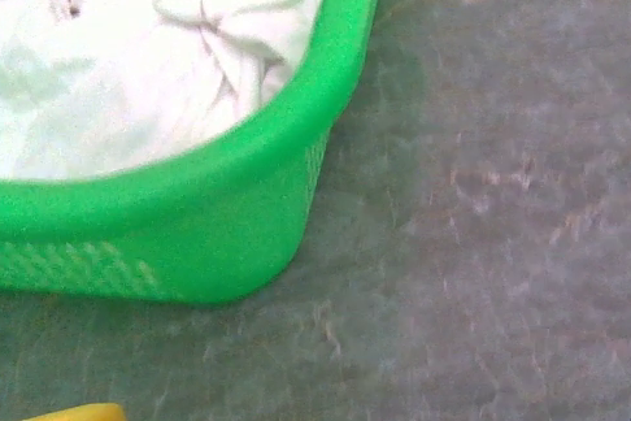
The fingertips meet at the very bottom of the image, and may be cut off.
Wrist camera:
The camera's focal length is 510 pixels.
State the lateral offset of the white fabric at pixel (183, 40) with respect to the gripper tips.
9.4 cm left

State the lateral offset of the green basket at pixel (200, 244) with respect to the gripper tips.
5.3 cm left

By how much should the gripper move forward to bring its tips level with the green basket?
about 6.3 cm

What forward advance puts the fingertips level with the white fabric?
about 18.7 cm

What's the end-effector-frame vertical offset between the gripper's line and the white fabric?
4.6 cm up

